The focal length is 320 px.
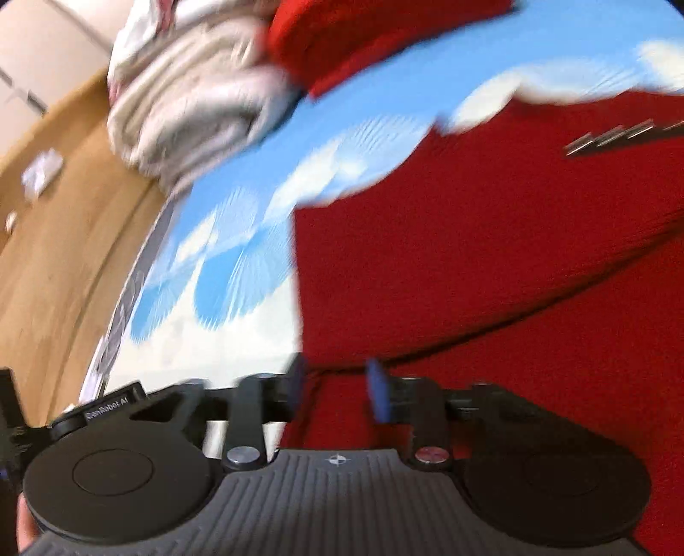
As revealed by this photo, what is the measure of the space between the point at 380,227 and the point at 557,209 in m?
0.164

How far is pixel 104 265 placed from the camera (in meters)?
0.766

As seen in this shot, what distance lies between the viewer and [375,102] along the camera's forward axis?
516 mm

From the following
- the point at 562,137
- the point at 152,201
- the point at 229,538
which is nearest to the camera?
the point at 229,538

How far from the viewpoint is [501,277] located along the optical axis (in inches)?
8.35

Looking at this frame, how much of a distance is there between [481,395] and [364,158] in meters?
0.420

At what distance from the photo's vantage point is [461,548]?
0.110 ft

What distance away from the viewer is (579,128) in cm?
21.8

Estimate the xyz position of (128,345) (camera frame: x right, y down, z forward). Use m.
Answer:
(-0.511, 0.135, 0.638)

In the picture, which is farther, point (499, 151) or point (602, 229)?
point (499, 151)

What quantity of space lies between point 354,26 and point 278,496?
31.27 inches

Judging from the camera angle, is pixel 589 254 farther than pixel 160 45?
No

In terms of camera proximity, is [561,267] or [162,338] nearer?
[561,267]

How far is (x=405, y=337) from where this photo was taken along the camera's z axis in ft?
0.757

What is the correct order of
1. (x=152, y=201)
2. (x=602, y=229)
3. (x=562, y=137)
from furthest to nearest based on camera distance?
(x=152, y=201) > (x=562, y=137) > (x=602, y=229)

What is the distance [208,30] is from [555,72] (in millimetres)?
812

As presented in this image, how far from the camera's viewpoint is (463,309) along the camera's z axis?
0.218 m

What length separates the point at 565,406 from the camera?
5.97 inches

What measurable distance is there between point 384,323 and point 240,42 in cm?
80.8

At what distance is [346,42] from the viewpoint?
57.9 centimetres

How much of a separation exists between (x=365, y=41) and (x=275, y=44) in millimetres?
213

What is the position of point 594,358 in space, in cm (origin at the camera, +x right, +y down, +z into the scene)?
(16.2, 4.4, 15.3)

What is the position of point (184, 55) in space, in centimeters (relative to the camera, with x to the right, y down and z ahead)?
(-42.8, -63.9, 62.4)
